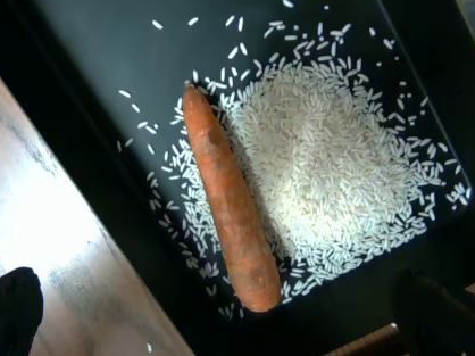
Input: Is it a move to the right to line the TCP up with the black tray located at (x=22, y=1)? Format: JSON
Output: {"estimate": false}
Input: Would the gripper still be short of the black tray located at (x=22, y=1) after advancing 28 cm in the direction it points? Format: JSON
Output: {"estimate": false}
